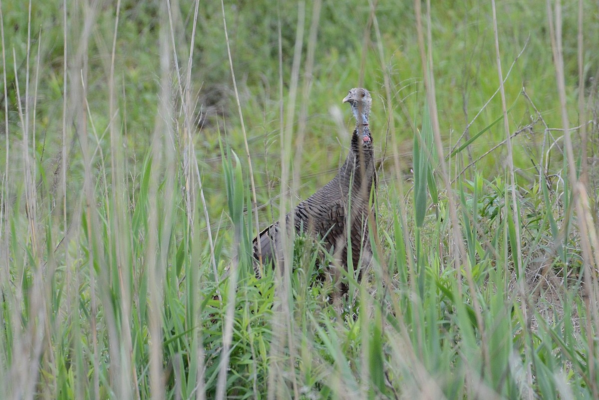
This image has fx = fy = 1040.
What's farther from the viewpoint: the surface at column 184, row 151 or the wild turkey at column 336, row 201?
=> The wild turkey at column 336, row 201.
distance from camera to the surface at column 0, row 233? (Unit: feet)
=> 9.2ft.
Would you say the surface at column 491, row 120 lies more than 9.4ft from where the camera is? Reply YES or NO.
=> YES.
